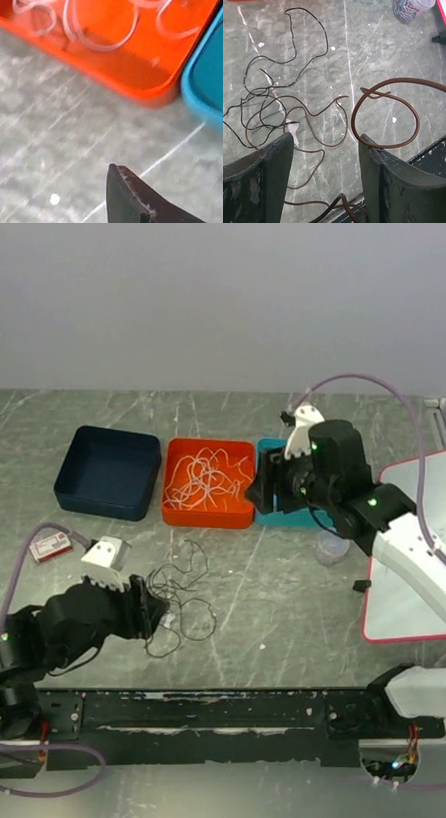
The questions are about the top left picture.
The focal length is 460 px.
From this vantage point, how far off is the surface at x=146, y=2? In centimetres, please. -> Roughly 36.4 centimetres
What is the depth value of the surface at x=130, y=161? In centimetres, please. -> Roughly 35.6 centimetres
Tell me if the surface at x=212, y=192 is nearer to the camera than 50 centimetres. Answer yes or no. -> Yes
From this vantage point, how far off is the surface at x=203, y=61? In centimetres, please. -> Roughly 35.4 centimetres
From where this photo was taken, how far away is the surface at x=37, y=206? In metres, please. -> Roughly 0.362 metres
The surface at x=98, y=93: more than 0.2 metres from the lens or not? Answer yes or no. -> Yes
